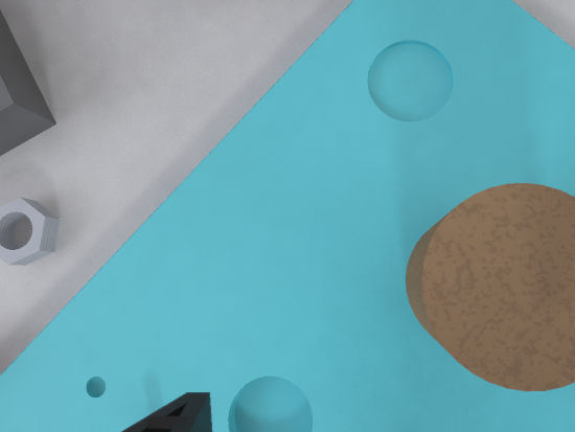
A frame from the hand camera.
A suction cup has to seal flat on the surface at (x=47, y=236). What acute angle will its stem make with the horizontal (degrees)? around 0°
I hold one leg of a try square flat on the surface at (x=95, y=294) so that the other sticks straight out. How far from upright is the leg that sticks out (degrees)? around 0°
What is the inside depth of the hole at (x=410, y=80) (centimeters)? around 0.3 cm
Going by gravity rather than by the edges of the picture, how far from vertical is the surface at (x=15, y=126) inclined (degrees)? around 0°
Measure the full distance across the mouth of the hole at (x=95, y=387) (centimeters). around 0.6 cm
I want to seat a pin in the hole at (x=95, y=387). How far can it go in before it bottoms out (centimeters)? around 0.3 cm
